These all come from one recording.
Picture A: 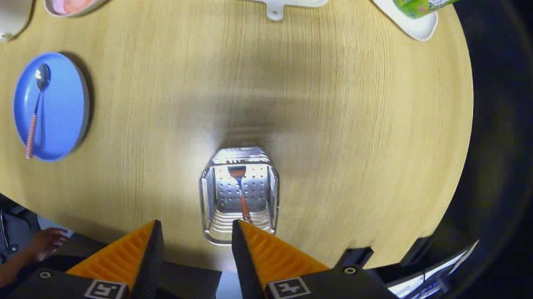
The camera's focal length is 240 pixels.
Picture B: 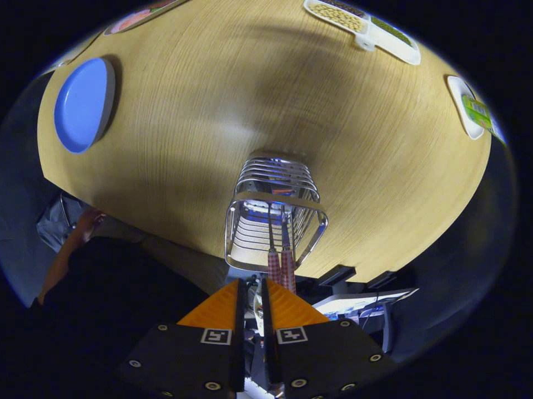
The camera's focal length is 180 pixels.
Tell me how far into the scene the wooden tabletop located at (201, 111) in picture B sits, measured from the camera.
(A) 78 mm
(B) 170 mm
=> (B) 170 mm
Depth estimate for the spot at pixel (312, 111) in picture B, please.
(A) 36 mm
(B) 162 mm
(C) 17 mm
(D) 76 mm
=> (B) 162 mm
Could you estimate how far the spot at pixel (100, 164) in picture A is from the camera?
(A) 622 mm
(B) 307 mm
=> (B) 307 mm
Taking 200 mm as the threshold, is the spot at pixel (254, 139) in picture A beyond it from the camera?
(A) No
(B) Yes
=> (B) Yes
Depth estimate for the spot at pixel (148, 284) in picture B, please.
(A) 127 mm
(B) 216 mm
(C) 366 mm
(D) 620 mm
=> (B) 216 mm
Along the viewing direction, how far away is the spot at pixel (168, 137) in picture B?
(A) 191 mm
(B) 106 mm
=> (A) 191 mm
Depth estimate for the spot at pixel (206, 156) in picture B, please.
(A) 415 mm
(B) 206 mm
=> (B) 206 mm
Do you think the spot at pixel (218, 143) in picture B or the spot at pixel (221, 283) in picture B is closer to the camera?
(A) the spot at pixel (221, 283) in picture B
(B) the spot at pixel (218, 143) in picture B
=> (B) the spot at pixel (218, 143) in picture B
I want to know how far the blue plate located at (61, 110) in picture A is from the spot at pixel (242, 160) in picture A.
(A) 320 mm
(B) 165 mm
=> (A) 320 mm
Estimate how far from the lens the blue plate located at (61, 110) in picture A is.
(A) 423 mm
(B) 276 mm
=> (B) 276 mm
